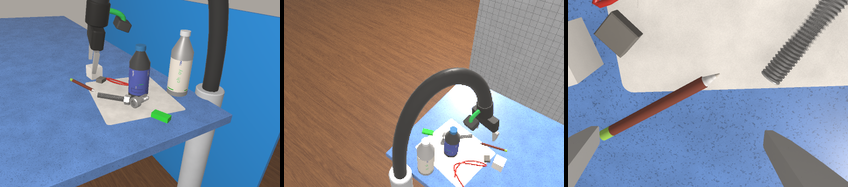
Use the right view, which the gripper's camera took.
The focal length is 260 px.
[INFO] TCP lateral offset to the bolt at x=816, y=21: right 8.6 cm
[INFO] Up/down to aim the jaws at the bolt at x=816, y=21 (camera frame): up
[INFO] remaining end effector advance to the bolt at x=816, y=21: 4.5 cm
